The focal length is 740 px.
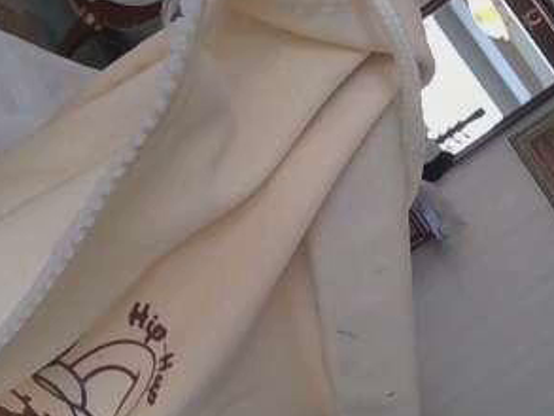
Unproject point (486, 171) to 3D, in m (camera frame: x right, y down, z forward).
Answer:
(1.008, -0.175, 3.516)

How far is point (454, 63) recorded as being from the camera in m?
3.532

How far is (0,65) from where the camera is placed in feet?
3.609

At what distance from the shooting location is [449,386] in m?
3.517

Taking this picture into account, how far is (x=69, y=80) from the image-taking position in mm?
1303

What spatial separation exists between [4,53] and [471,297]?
2796 millimetres

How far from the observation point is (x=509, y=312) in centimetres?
345.8

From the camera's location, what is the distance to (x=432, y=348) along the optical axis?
11.547 feet

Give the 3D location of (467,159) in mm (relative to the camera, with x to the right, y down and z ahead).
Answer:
(920, -229, 3540)

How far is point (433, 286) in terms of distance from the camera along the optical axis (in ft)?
11.682

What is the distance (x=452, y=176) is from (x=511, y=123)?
0.366 m

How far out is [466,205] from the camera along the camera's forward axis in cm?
353.7

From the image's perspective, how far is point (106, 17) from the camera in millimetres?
3225

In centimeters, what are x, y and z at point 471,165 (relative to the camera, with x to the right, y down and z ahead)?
(93.9, -20.2, 353.8)
